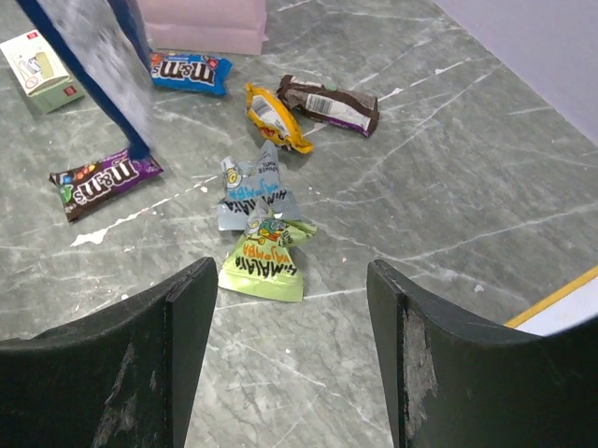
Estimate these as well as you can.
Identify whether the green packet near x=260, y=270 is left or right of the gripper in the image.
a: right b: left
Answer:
b
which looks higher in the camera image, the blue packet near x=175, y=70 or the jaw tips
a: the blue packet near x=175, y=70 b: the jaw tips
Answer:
a
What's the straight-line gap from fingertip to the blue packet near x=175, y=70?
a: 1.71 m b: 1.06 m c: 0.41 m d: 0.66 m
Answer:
c
